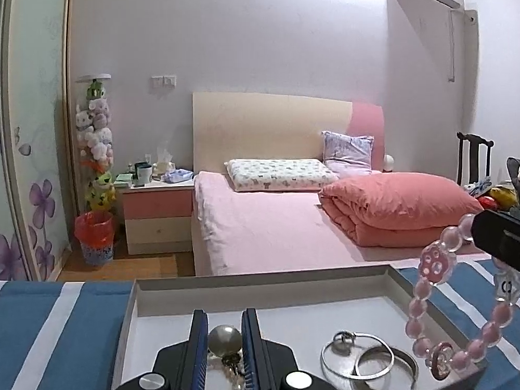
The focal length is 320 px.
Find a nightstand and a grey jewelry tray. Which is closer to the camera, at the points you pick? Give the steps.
Nightstand: pixel (157, 209), depth ≈ 193.9 cm
Grey jewelry tray: pixel (302, 308), depth ≈ 35.6 cm
Compare the depths: 35.6 < 193.9
Closer: grey jewelry tray
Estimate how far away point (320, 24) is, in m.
1.90
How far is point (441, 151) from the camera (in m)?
2.40
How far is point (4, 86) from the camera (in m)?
1.06
